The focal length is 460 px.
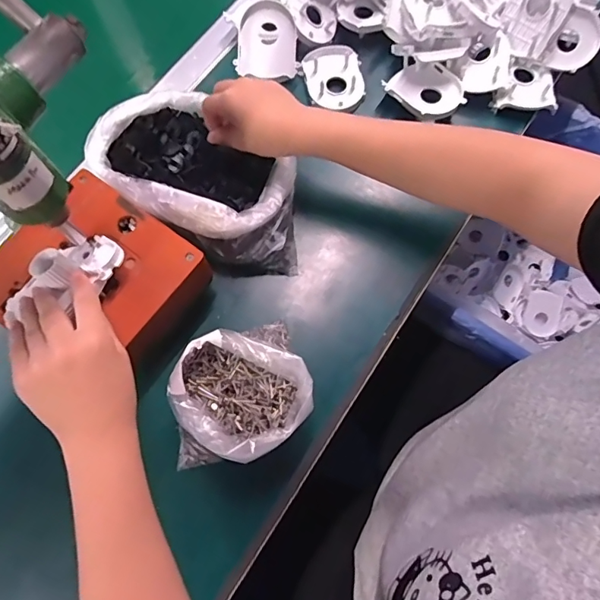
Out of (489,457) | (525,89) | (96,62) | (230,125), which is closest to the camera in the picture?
(489,457)

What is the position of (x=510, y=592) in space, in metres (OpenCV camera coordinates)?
(0.112, 0.157, 0.246)

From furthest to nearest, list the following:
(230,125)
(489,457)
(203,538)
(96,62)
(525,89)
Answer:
(96,62)
(525,89)
(230,125)
(203,538)
(489,457)

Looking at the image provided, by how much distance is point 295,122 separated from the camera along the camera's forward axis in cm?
42.5

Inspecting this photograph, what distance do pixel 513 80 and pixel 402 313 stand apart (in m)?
0.294

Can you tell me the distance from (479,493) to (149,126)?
1.499 feet

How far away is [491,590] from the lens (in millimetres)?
253

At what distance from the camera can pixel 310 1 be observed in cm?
53.3

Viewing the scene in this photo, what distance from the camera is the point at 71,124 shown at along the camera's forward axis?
1.031 meters

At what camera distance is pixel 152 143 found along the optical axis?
483 millimetres

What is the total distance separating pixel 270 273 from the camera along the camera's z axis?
1.535ft

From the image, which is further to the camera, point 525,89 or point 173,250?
point 525,89

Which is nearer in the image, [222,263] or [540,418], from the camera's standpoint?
[540,418]

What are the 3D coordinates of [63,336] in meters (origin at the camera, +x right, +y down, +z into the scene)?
(-0.166, 0.025, 0.322)

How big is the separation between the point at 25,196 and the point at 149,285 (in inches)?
5.13

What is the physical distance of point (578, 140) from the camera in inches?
27.67

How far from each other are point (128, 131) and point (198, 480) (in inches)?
13.75

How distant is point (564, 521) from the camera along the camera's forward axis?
246 millimetres

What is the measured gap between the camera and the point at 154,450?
40.9 centimetres

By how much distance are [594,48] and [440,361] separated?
40.8 centimetres

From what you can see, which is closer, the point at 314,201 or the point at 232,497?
the point at 232,497

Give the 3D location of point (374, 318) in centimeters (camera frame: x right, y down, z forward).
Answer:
(7.4, 1.8, 45.4)

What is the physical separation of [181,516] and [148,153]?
13.80 inches
